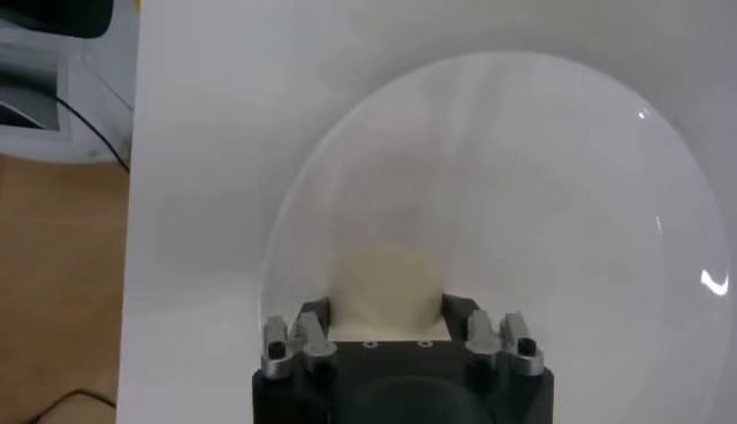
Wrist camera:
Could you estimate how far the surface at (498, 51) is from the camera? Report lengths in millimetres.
250 mm
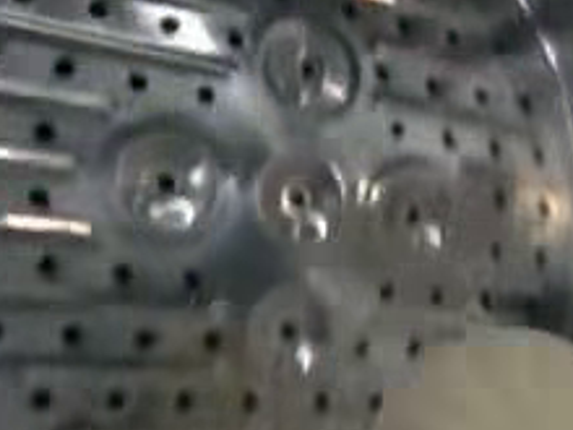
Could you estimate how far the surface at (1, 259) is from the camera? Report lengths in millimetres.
315 mm
